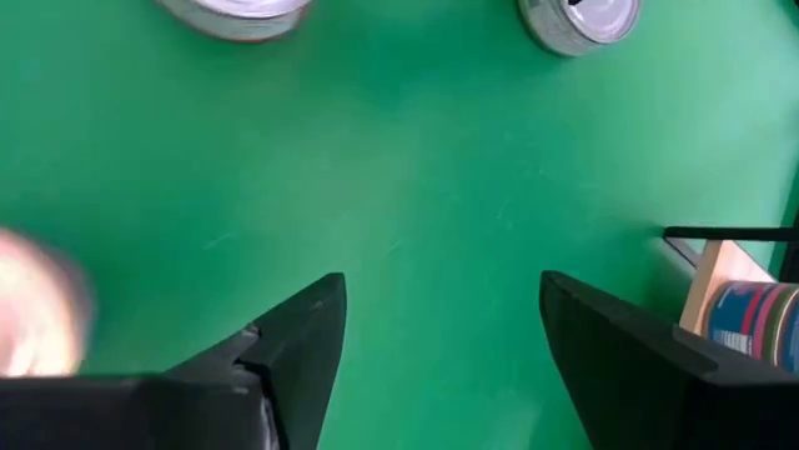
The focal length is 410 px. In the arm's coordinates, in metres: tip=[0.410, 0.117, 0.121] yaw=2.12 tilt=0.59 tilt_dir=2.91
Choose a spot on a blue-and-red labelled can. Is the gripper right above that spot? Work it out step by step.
Blue-and-red labelled can: pixel (750, 318)
Spot straight below the gripper: (324, 267)
Error right in the picture: about 0.277 m
Error up in the picture: about -0.037 m
Picture right, in the arm's axes = (cos(yaw), sin(yaw)) = (cos(2.12), sin(2.12)) = (-0.522, 0.853)
Picture up, in the arm's axes = (-sin(yaw), cos(yaw)) = (-0.853, -0.522)
Move = error right * picture right + error up * picture up = 0.277 * (-0.522, 0.853) + (-0.037) * (-0.853, -0.522) = (-0.113, 0.256) m
Goal = tip + move = (0.410, 0.117) + (-0.113, 0.256) = (0.297, 0.373) m
Length of the move = sqrt((-0.113)^2 + 0.256^2) = 0.280 m
Lined up (within 0.02 m)? 0.280 >= 0.02, so no
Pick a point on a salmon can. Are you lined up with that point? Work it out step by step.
Salmon can: pixel (576, 25)
Spot straight below the gripper: (324, 267)
Error right in the picture: about 0.146 m
Error up in the picture: about 0.148 m
Picture right, in the arm's axes = (cos(yaw), sin(yaw)) = (cos(2.12), sin(2.12)) = (-0.522, 0.853)
Picture up, in the arm's axes = (-sin(yaw), cos(yaw)) = (-0.853, -0.522)
Move = error right * picture right + error up * picture up = 0.146 * (-0.522, 0.853) + 0.148 * (-0.853, -0.522) = (-0.202, 0.047) m
Goal = tip + move = (0.410, 0.117) + (-0.202, 0.047) = (0.208, 0.164) m
Length of the move = sqrt((-0.202)^2 + 0.047^2) = 0.207 m
Lined up (within 0.02 m)? 0.207 >= 0.02, so no
